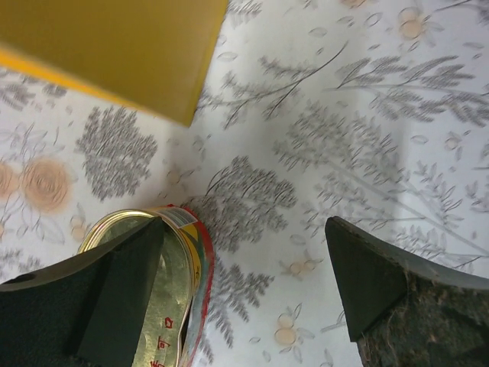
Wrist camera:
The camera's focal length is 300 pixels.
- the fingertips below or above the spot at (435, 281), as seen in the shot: above
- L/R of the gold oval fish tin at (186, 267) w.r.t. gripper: left
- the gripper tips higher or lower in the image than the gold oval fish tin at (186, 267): higher
